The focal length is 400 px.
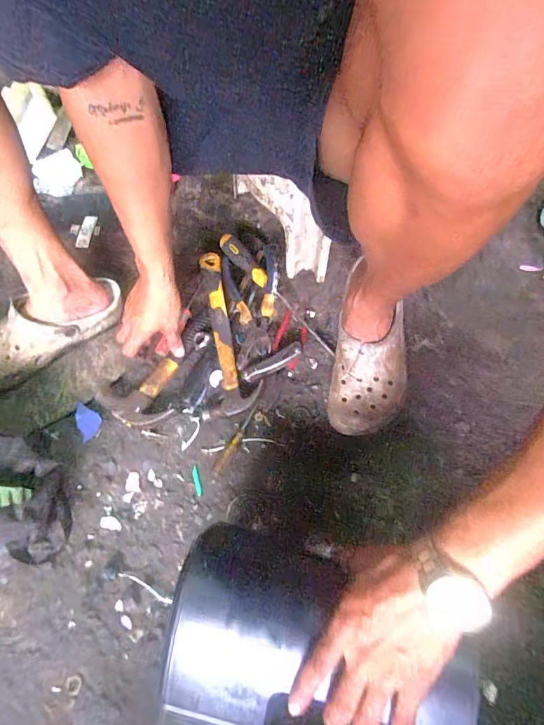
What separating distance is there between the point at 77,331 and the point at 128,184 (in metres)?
0.295

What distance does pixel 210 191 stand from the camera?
811 millimetres

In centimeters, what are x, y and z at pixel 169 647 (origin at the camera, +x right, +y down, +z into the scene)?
(-9.1, 25.3, 35.9)

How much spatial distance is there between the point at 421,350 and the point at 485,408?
0.124m

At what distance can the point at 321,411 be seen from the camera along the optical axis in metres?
0.613

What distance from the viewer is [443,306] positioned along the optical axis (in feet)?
2.164

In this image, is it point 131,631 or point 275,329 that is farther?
point 275,329

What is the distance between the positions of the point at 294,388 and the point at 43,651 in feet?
1.532

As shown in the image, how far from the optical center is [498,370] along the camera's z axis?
0.614m

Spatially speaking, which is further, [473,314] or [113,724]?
[473,314]

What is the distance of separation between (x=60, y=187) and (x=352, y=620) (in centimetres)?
93.7

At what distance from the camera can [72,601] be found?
519 millimetres

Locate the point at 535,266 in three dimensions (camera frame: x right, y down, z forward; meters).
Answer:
(0.427, -0.155, 0.656)

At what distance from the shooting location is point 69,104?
377mm

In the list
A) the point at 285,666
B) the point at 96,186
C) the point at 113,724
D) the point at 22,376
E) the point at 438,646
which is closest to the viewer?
the point at 438,646

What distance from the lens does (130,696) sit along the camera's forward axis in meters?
0.479

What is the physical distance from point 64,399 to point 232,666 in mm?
458

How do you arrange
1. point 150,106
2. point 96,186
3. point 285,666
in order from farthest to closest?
point 96,186 > point 150,106 > point 285,666

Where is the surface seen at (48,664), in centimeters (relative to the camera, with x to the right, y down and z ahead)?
(-27.3, 36.9, 49.4)

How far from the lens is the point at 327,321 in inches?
26.58

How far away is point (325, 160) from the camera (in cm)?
41.9

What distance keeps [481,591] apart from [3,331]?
70.0 centimetres

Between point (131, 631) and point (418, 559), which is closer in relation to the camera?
point (418, 559)
